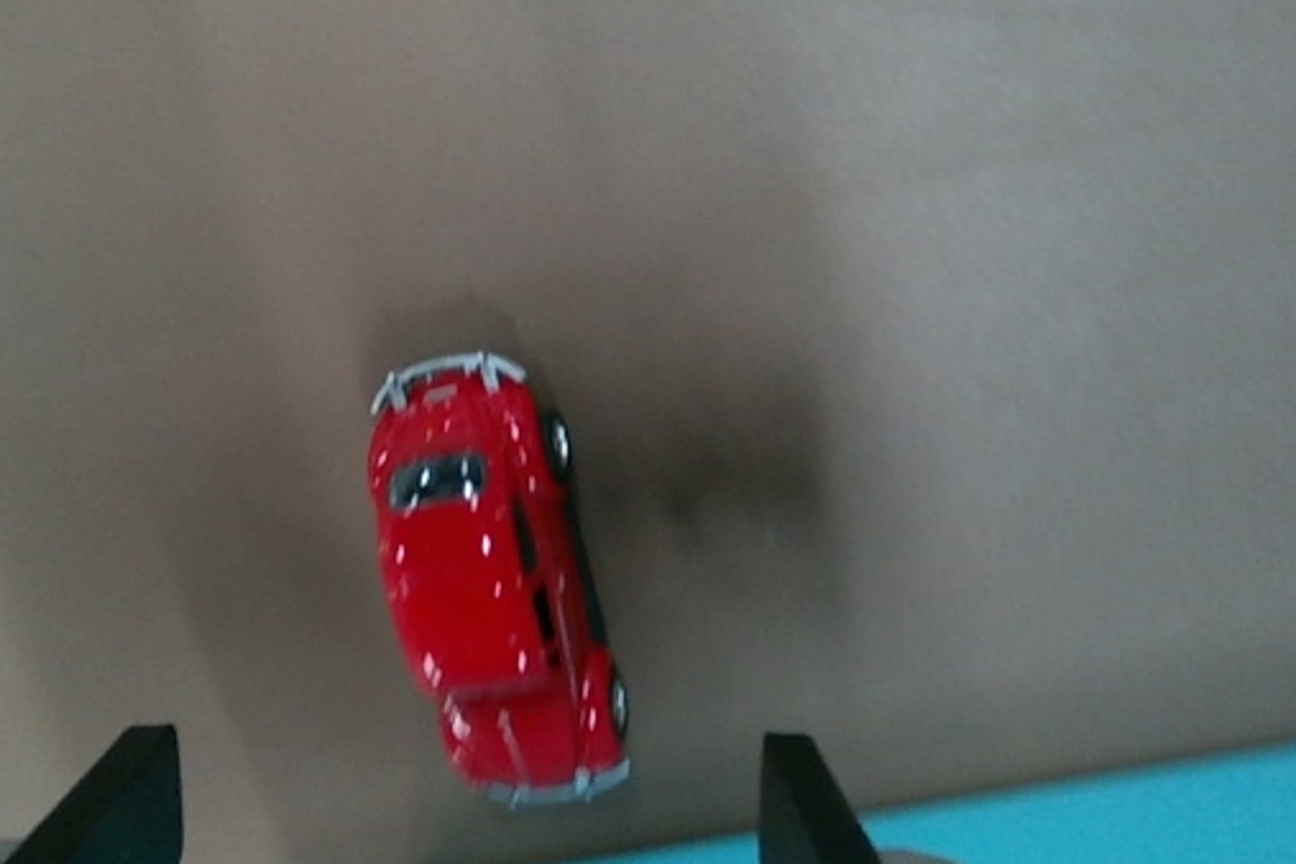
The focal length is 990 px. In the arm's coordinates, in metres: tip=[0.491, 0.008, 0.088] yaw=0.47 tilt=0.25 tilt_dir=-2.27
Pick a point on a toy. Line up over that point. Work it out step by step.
Toy: at (484, 571)
Going straight down, the gripper lands at: (558, 602)
Gap right in the image ~ -0.014 m
Gap up in the image ~ 0.010 m
Image right, in the arm's axes = (cos(yaw), sin(yaw)) = (cos(0.47), sin(0.47)) = (0.892, 0.453)
Image up, in the arm's axes = (-sin(yaw), cos(yaw)) = (-0.453, 0.892)
Move = gap right * image right + gap up * image up = -0.014 * (0.892, 0.453) + 0.010 * (-0.453, 0.892) = (-0.017, 0.003) m
New position = tip + move = (0.491, 0.008) + (-0.017, 0.003) = (0.474, 0.011) m
Length of the move = sqrt((-0.017)**2 + 0.003**2) = 0.017 m
Already lined up (within 0.02 m)? 0.017 < 0.02, so yes
